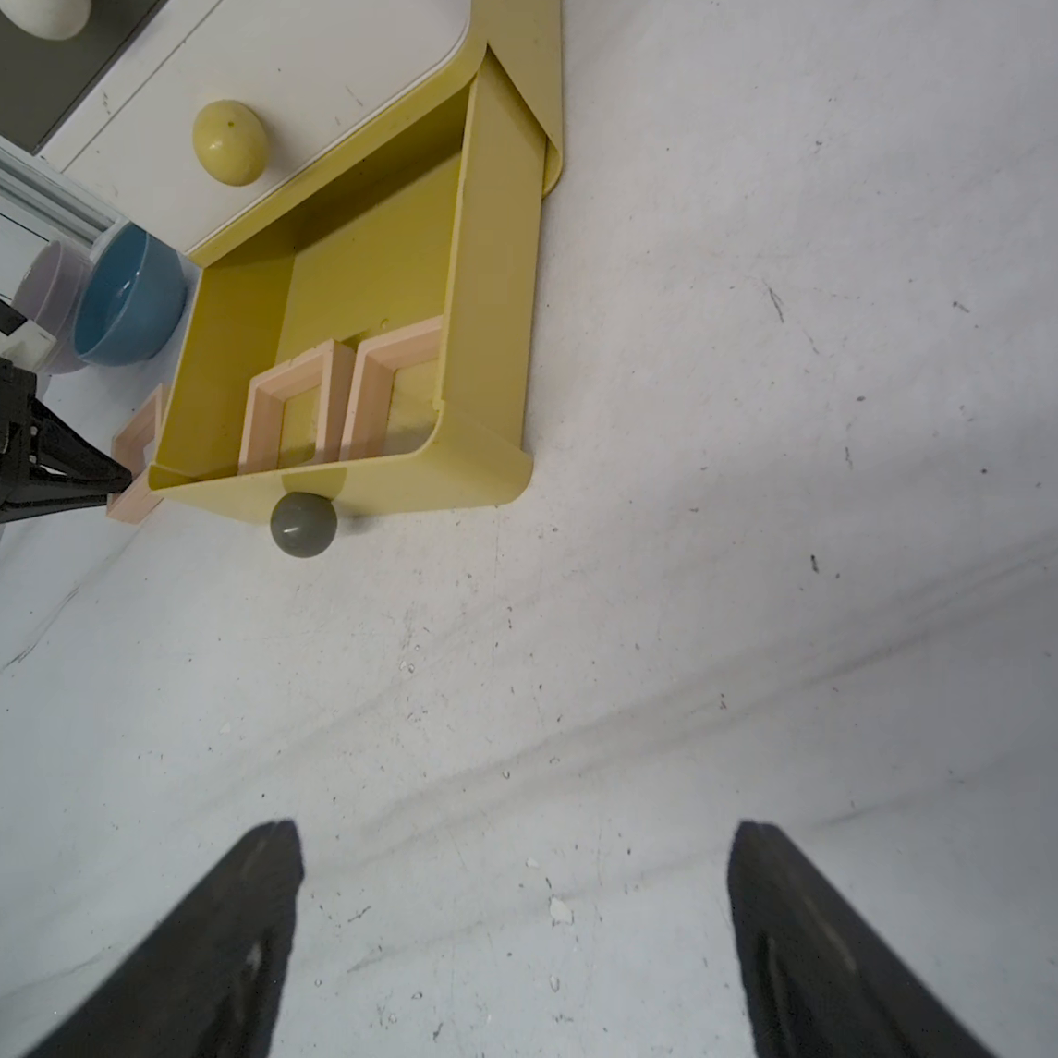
**Question:** Can you tell whether the yellow knob at (225, 127) is broader than 7 cm? Write 1 for yes and 0 for no.
**Answer:** 0

**Question:** Give me the depth of the blue bowl at (133, 301). Roughly is fine.
**Answer:** 46 cm

**Question:** The yellow knob at (225, 127) is how far from the camera? Roughly is fine.
**Answer:** 24 cm

